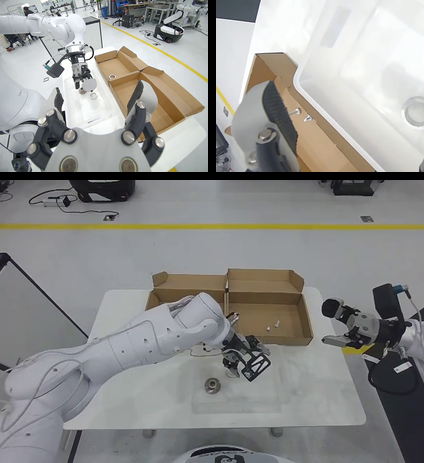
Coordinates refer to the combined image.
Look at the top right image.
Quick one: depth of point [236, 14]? 101.4 centimetres.
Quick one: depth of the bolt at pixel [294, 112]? 40.7 centimetres.
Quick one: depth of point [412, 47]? 21.7 centimetres.
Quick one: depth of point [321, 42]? 22.6 centimetres.
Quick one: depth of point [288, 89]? 32.2 centimetres.
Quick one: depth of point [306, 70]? 24.6 centimetres.
